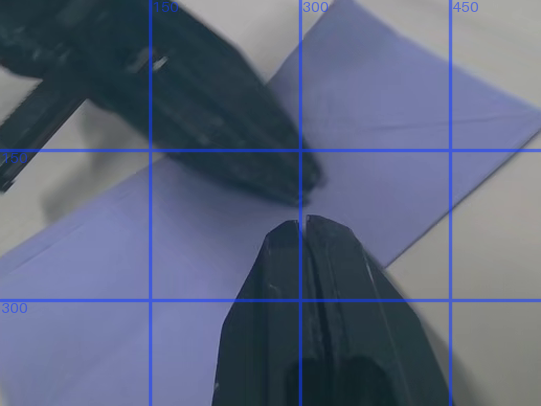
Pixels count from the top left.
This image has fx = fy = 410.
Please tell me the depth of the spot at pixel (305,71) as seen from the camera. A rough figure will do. Around 13 cm.
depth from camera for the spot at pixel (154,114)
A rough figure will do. Around 10 cm.
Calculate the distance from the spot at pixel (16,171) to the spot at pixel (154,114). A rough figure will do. Around 5 cm.
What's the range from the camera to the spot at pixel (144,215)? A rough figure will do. Around 12 cm.
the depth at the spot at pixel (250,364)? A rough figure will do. Around 6 cm.
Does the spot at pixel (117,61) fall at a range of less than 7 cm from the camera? No.
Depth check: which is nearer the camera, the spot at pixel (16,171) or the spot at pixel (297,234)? The spot at pixel (297,234).
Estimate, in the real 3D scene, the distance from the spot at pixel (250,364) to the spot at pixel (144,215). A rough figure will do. Around 7 cm.
